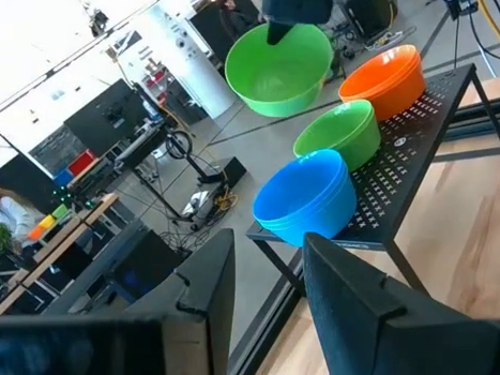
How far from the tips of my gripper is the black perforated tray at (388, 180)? 325 mm.
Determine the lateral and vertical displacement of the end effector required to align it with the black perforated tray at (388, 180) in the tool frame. 157 mm right and 74 mm down.
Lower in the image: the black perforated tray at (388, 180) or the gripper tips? The gripper tips.
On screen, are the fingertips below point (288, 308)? No.
